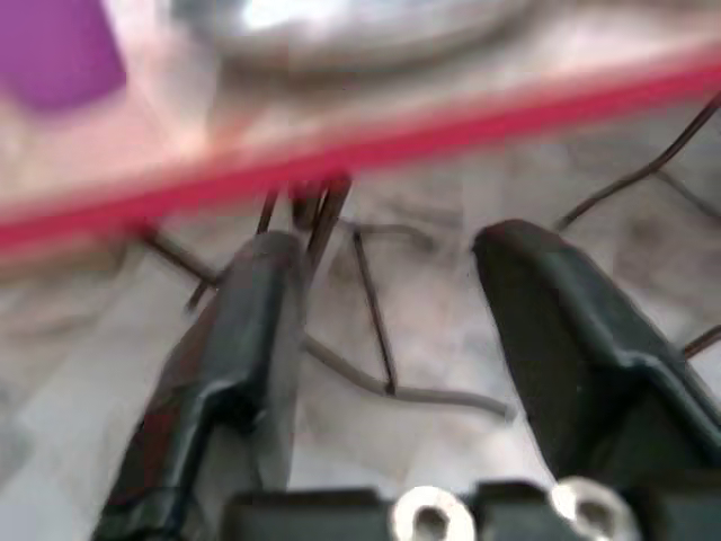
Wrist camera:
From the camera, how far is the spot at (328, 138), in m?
0.180m

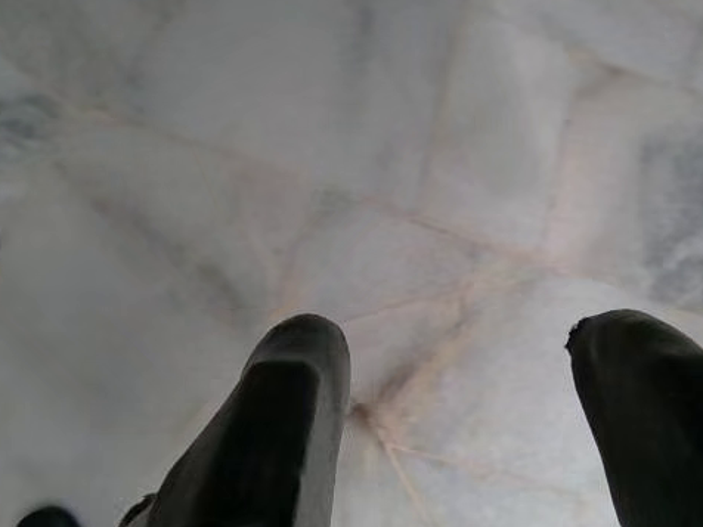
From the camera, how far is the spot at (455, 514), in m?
0.617m

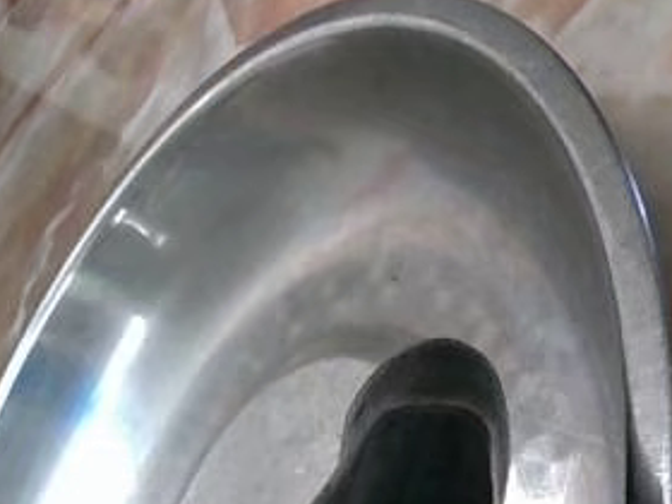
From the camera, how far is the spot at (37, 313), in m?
0.228m

